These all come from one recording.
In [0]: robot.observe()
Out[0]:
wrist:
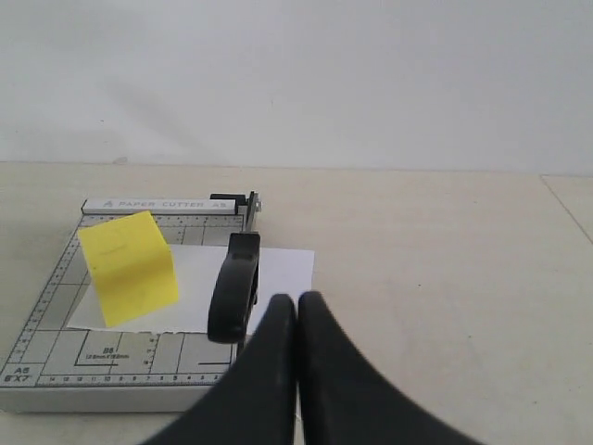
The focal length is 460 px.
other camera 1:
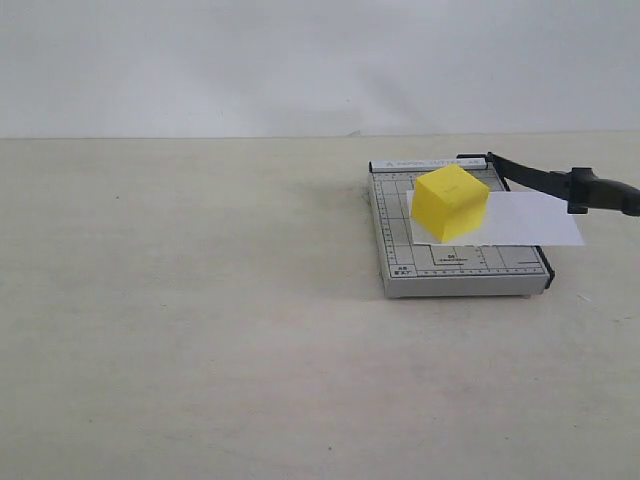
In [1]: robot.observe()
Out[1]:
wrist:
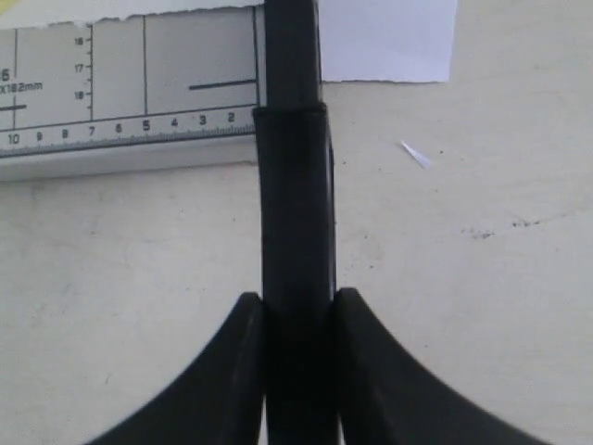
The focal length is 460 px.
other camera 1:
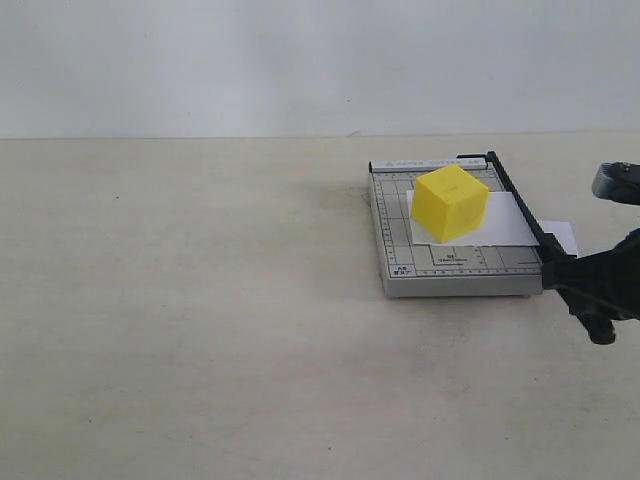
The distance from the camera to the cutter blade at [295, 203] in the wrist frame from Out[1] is 0.101 m.
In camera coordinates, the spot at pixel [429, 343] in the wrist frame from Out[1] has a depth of 0.167 m.
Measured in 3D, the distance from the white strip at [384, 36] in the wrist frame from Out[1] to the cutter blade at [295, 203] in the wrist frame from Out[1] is 0.110 m.
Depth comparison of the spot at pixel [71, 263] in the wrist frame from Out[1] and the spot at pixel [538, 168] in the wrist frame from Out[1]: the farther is the spot at pixel [71, 263] in the wrist frame from Out[1].
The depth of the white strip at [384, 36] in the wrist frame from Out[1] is 0.182 m.
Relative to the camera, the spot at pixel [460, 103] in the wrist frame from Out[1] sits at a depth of 0.174 m.
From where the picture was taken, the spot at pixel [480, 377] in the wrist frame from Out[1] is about 0.163 m away.
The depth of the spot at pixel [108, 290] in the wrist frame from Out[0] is 0.362 m.
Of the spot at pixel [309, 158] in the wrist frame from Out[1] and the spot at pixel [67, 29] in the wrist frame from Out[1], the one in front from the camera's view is the spot at pixel [309, 158] in the wrist frame from Out[1].
